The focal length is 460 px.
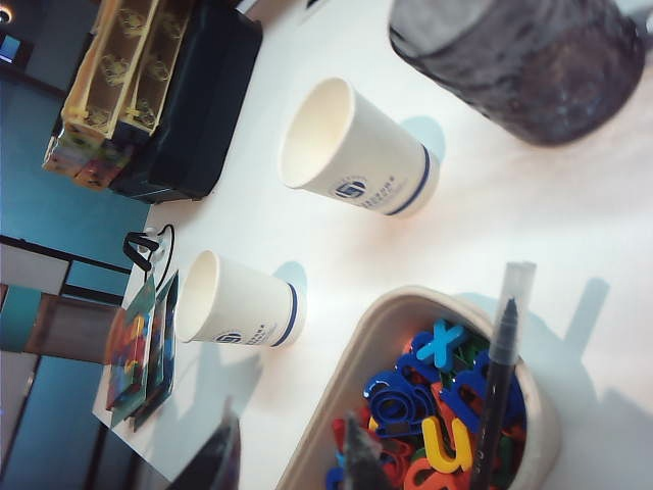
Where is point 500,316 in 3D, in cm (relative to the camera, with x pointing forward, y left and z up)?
(16.7, -6.0, -2.6)

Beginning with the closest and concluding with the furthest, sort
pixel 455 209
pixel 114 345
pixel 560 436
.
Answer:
pixel 560 436, pixel 455 209, pixel 114 345

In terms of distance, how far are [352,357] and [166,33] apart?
0.623 meters

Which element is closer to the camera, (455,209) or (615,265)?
(615,265)

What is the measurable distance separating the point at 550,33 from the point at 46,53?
3.324m

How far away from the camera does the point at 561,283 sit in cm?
21.8

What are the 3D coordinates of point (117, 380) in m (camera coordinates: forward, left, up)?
(0.620, 0.285, -0.182)

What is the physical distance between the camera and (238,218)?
55.9cm

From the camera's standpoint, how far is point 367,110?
26.2cm

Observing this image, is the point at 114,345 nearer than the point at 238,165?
No

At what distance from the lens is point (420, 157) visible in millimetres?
295

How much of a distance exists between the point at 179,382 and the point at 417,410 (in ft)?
1.355

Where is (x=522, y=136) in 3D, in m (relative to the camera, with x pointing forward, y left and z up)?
(0.247, -0.101, 0.057)

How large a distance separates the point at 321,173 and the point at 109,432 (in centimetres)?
268.2

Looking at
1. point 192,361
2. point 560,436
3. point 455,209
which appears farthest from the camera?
point 192,361

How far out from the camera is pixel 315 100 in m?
0.300

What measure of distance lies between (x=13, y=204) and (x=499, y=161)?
9.966 feet

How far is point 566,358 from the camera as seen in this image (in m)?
0.206

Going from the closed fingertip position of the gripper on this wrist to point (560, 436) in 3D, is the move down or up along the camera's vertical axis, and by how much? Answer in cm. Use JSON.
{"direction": "down", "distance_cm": 4.4}

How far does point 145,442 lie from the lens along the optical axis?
0.590m

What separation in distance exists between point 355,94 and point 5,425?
252.2 centimetres

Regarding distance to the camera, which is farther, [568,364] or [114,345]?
[114,345]

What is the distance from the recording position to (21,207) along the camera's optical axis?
2658mm

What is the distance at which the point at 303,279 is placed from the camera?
0.401m

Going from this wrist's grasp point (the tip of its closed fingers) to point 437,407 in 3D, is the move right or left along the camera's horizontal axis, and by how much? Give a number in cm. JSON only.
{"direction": "right", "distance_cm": 5.9}

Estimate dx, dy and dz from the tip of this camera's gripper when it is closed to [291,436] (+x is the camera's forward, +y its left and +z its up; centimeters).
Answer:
(25.4, 2.2, -10.8)

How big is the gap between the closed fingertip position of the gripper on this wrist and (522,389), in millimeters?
105
